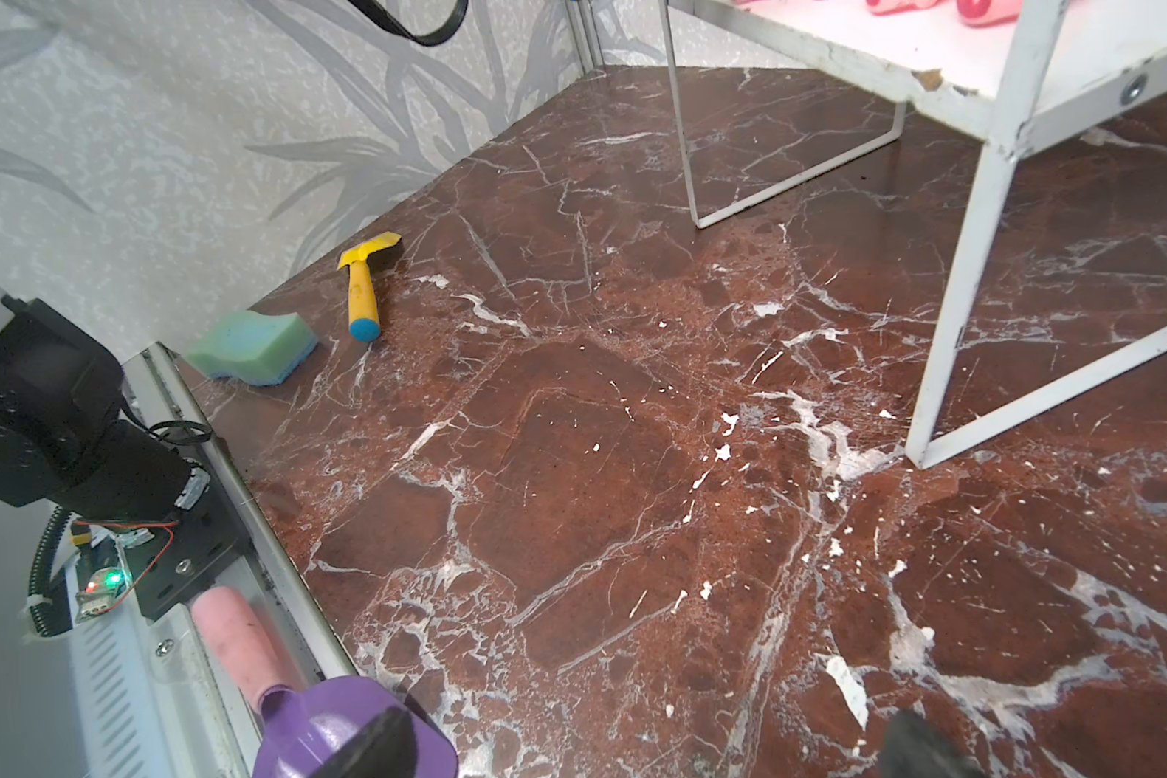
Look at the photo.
Operator: Before the grasp: does the green sponge at pixel (252, 348) fit within a 3 cm grip aperture? True or false?
Robot: false
Operator: The length of the green sponge at pixel (252, 348) is what? A rough figure will do.
Robot: The physical length of the green sponge at pixel (252, 348) comes to roughly 11 cm.
Operator: Need the closer of the purple plastic toy shovel at pixel (316, 717) and the green sponge at pixel (252, 348) to the camera.
Robot: Between the purple plastic toy shovel at pixel (316, 717) and the green sponge at pixel (252, 348), the one that comes first in depth is the purple plastic toy shovel.
